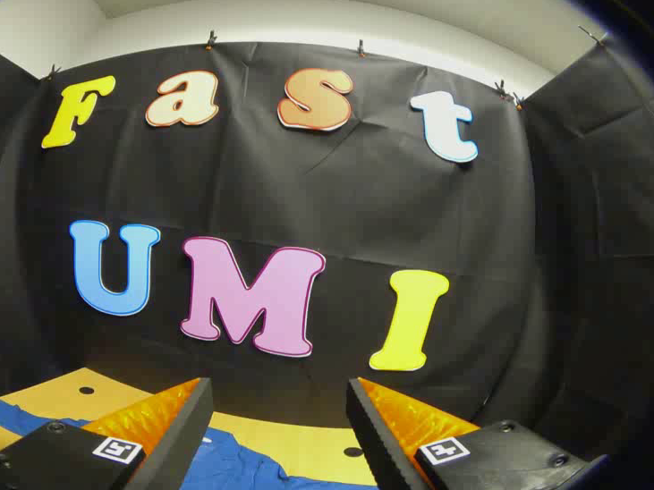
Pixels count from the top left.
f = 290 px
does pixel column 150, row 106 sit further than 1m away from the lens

no

